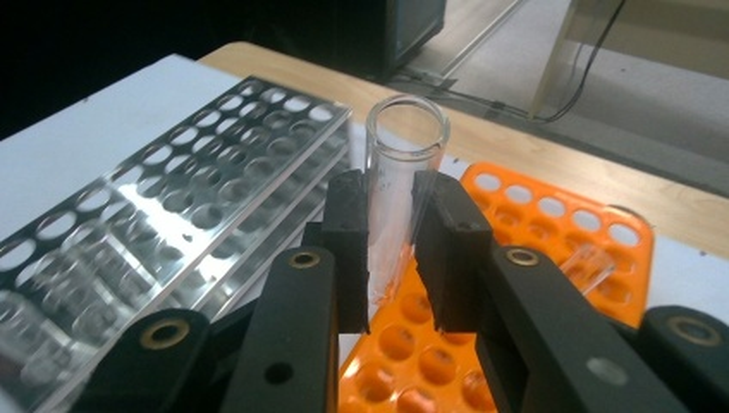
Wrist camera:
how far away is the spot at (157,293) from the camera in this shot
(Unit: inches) roughly 7.2 inches
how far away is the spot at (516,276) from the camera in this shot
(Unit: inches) roughly 2.7 inches
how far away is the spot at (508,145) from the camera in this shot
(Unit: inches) roughly 15.6 inches
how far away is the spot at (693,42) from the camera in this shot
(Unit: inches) roughly 41.0 inches
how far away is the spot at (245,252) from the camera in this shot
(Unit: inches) roughly 9.2 inches
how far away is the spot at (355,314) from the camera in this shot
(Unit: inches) roughly 3.3 inches
